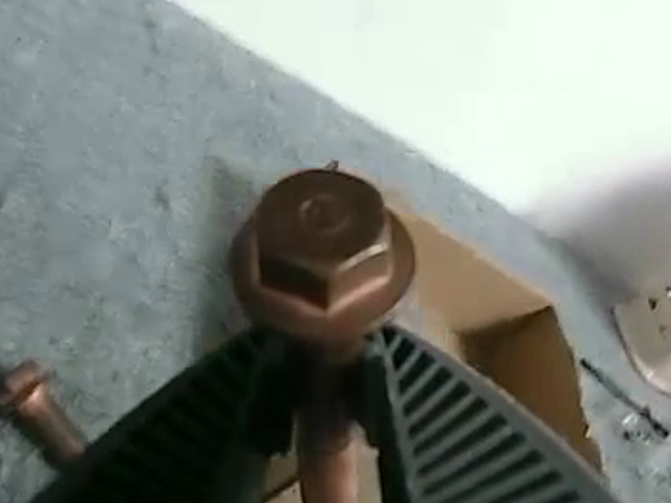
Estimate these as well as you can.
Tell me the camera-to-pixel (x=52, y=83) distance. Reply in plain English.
Somewhere near 14.5 in.

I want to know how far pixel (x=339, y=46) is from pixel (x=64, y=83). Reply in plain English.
Straight line: 7.7 in.

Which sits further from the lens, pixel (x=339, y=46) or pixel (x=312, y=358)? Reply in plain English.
Pixel (x=339, y=46) is more distant.

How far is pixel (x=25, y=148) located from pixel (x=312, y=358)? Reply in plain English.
About 9.9 in, straight-line.

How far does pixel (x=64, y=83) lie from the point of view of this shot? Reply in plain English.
Approximately 14.7 in.

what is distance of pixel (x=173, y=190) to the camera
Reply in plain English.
Depth: 14.9 in.

